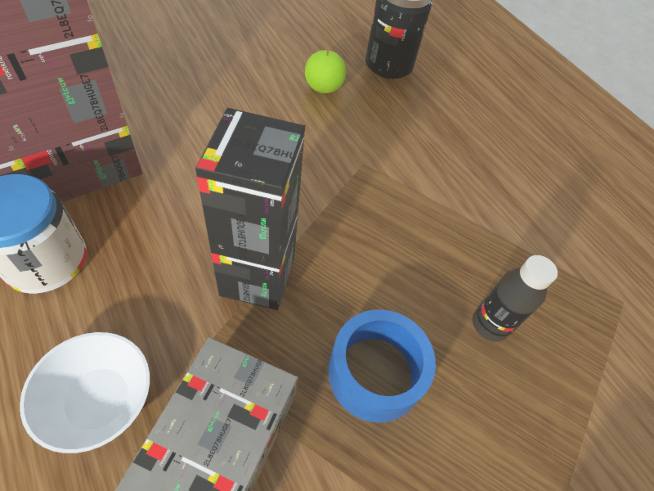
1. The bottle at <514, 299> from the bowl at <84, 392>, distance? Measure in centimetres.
About 42.4 cm.
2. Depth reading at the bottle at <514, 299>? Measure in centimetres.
Close to 46.3 cm.
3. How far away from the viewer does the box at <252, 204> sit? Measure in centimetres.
Depth: 37.9 cm.
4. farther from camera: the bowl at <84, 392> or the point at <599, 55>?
The point at <599, 55>, by depth.
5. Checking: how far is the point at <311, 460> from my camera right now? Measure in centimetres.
Roughly 44.6 cm.
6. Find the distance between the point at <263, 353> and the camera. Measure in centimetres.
49.7 cm from the camera.
